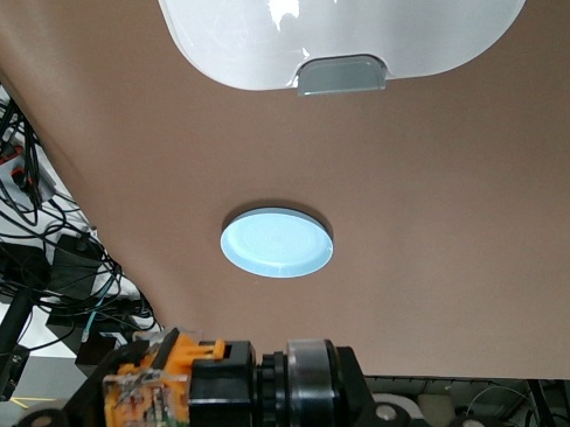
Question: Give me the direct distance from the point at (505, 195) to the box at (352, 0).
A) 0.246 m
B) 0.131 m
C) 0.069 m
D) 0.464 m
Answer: D)

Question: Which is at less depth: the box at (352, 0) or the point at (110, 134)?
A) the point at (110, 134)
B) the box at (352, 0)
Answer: B)

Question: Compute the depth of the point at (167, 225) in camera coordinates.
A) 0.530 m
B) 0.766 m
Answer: B)

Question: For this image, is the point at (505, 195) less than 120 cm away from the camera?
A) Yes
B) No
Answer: A)

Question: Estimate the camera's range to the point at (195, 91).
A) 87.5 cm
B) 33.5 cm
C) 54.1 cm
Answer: C)

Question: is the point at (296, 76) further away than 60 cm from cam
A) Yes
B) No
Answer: B)

